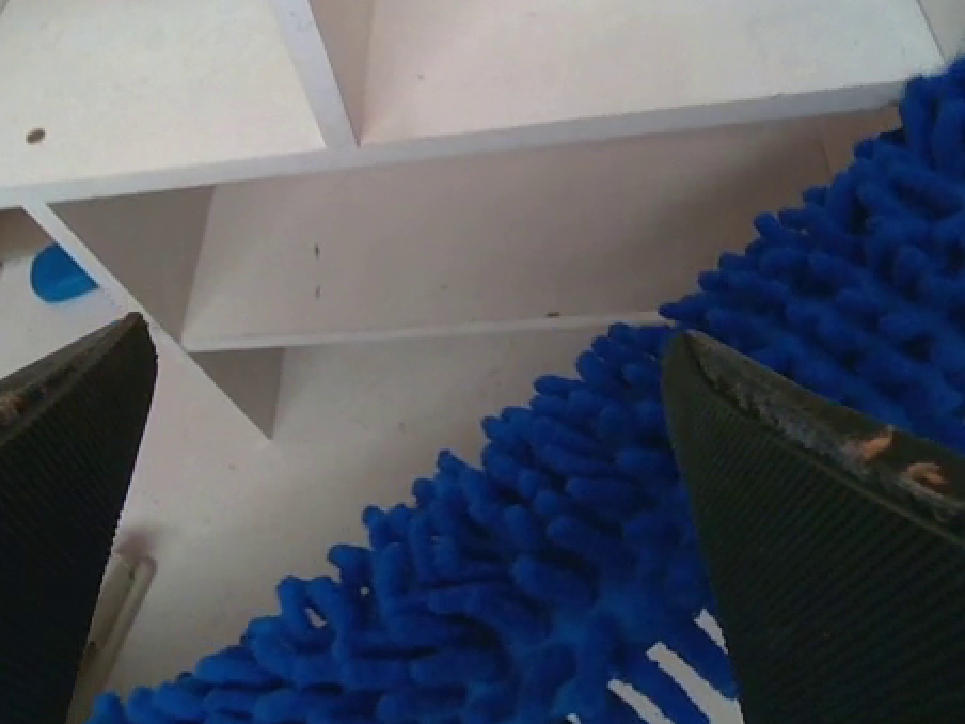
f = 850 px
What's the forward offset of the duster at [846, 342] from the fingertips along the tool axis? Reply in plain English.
Approx. 2.8 centimeters.
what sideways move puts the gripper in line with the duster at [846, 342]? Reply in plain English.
10.3 centimeters to the right or so.
